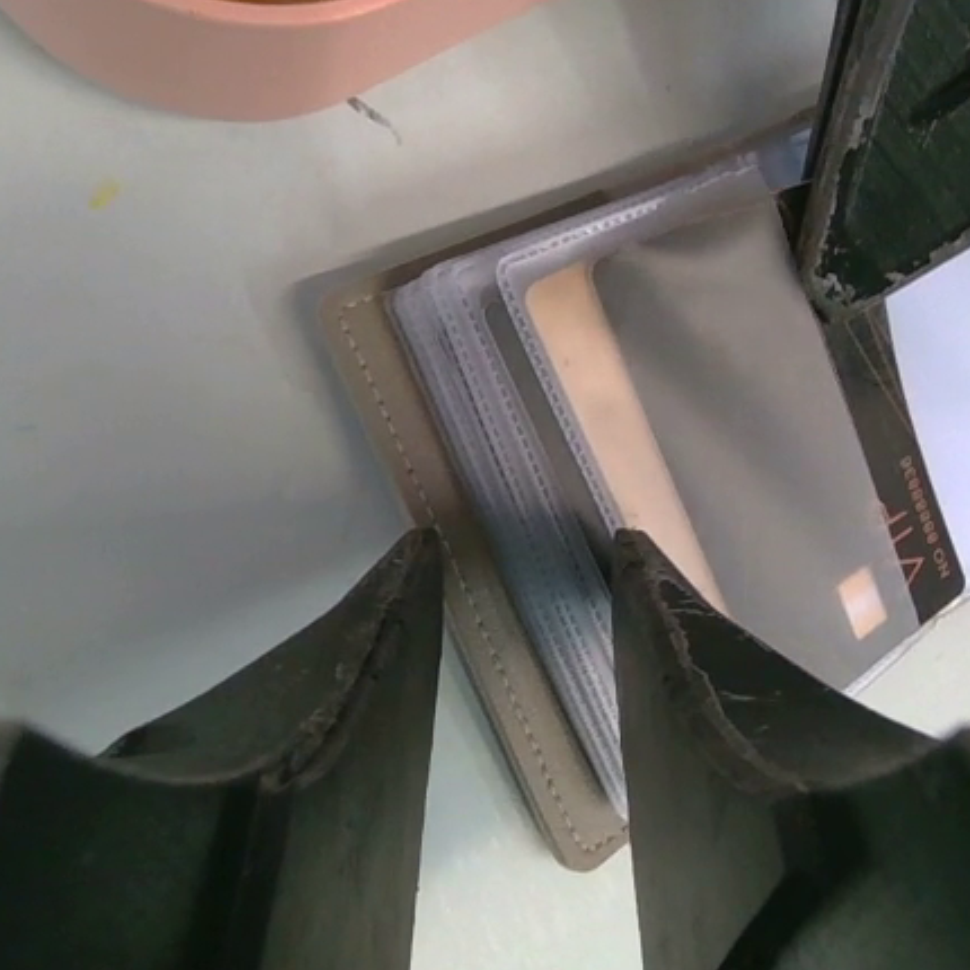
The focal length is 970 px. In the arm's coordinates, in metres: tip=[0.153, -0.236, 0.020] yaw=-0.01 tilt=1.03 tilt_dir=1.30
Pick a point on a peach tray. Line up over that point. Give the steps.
Peach tray: at (208, 57)
Going straight down, the gripper lands at: (514, 554)
Offset right in the image ≈ -0.051 m
Offset up in the image ≈ 0.061 m
Image right, in the arm's axes = (cos(yaw), sin(yaw)) = (cos(-0.01), sin(-0.01)) = (1.000, -0.010)
Image up, in the arm's axes = (-sin(yaw), cos(yaw)) = (0.010, 1.000)
Move = offset right * image right + offset up * image up = -0.051 * (1.000, -0.010) + 0.061 * (0.010, 1.000) = (-0.050, 0.062) m
Target = tip + move = (0.153, -0.236) + (-0.050, 0.062) = (0.103, -0.174) m
Distance to move = sqrt((-0.050)^2 + 0.062^2) = 0.080 m
Already lined up (within 0.02 m)? 0.080 >= 0.02, so no
